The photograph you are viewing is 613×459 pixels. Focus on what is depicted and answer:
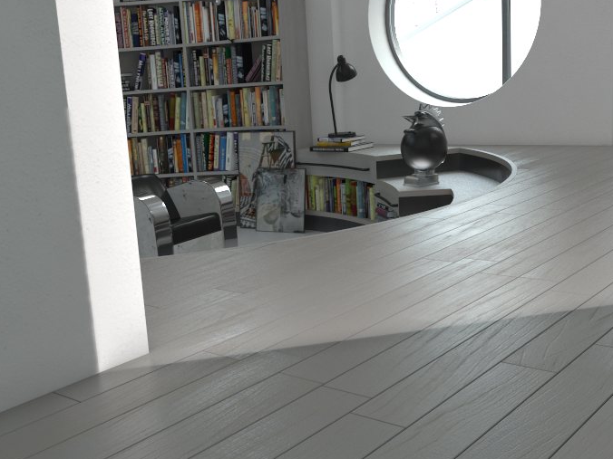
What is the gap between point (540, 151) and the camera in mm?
5686

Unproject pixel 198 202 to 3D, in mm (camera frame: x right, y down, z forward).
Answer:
(-763, -191, 5621)

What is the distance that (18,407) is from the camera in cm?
171

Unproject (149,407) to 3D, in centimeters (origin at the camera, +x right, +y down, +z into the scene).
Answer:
(-33, 38, 168)

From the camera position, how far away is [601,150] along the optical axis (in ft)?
18.1

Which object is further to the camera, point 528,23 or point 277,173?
point 528,23

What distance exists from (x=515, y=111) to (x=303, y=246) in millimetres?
3525

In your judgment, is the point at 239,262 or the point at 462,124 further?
the point at 462,124

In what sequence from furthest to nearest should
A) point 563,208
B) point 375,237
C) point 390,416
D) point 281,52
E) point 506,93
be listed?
point 281,52 → point 506,93 → point 563,208 → point 375,237 → point 390,416

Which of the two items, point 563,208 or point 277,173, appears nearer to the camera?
point 563,208

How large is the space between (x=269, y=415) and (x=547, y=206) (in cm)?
238

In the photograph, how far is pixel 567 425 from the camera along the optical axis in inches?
59.8

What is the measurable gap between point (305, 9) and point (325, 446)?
5965 millimetres

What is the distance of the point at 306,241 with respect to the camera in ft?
10.6

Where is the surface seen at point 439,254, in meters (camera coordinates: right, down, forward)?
(0.47, 0.09, 2.88)

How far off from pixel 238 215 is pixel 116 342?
540 cm

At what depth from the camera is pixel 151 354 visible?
79.0 inches

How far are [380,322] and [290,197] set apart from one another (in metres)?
4.76

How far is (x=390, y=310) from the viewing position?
226cm

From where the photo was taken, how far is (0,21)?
163cm

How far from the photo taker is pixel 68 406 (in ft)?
5.59

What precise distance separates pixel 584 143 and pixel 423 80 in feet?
69.5

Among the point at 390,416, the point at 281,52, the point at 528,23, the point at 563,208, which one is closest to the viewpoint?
the point at 390,416
